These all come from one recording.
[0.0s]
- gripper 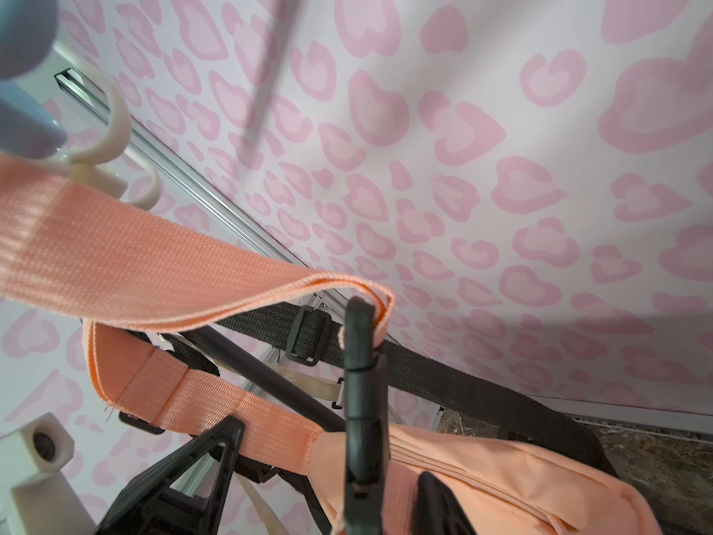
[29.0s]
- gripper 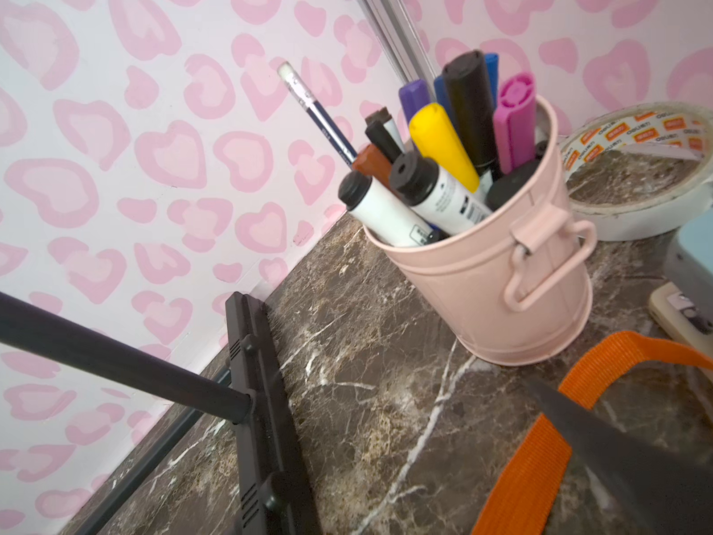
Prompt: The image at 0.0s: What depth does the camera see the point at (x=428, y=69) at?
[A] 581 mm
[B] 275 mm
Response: B

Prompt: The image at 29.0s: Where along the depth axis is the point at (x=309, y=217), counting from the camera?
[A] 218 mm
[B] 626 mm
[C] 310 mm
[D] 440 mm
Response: D

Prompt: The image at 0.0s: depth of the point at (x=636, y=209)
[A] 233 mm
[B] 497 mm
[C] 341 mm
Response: A

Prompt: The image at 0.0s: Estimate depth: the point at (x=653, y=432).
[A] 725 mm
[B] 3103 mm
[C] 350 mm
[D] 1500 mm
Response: C

